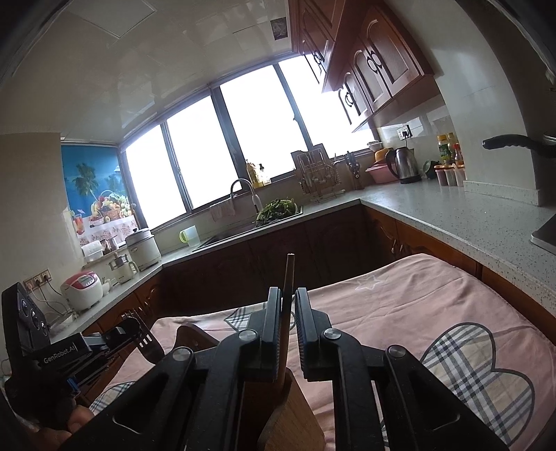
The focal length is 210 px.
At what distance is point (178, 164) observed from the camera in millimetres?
1983

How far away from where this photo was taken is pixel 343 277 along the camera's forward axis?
128.9cm

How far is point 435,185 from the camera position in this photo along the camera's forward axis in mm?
832

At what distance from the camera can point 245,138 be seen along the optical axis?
187.3cm

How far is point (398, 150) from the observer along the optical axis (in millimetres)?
1103

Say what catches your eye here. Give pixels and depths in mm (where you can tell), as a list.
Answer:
- slim brown wooden stick-like utensil (288, 277)
- grey speckled countertop (469, 222)
- wooden utensil holder (295, 416): 109 mm

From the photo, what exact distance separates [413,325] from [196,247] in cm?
160.7

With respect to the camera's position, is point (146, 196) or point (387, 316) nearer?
point (387, 316)

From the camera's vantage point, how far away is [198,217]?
1879 millimetres

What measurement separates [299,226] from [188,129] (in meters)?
1.656

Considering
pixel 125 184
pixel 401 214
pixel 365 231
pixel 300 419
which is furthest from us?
pixel 125 184

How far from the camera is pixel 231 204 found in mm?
1799

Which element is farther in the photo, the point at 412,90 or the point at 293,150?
the point at 293,150

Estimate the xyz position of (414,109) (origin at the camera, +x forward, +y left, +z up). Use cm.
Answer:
(97.9, -83.0, 81.3)

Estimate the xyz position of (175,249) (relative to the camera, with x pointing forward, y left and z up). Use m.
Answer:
(1.982, 1.088, -0.117)

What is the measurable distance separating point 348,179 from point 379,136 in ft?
2.241

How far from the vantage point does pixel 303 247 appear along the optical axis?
1.271 metres

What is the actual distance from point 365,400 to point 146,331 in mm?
209
